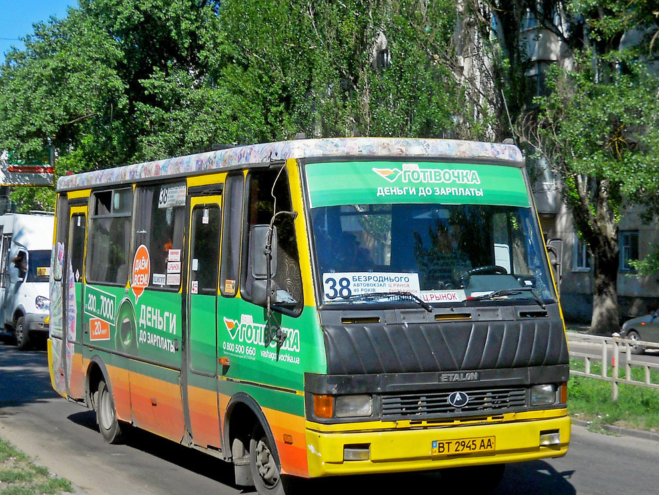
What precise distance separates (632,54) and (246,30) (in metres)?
11.7

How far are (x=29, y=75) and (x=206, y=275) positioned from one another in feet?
91.1

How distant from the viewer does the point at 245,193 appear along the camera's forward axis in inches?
325

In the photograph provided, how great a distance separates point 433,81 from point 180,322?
2012 centimetres

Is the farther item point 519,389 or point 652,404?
point 652,404

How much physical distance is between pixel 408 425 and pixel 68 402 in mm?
8717

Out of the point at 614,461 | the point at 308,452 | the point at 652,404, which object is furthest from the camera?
the point at 652,404

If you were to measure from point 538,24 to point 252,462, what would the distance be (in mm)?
24739

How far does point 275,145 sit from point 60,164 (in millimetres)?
31781

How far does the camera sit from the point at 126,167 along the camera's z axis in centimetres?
1105

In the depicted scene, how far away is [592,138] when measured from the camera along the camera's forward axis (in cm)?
2595

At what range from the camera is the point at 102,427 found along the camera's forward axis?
37.5ft

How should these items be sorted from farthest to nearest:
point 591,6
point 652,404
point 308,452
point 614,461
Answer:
point 591,6 > point 652,404 > point 614,461 > point 308,452

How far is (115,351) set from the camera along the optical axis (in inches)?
428

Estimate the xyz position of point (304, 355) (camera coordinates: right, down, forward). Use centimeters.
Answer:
(-18, 78, 721)

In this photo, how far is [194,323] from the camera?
8952 mm

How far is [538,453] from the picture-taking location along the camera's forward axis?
7.56m

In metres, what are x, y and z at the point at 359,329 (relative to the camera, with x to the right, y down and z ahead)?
(0.21, 0.58, 7.11)

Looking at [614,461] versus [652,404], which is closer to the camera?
[614,461]

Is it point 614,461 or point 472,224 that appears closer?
point 472,224

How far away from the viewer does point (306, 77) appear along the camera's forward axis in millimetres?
29985

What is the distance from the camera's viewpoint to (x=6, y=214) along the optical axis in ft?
81.8

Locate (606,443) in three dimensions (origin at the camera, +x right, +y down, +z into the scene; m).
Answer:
(3.13, 2.21, 11.35)
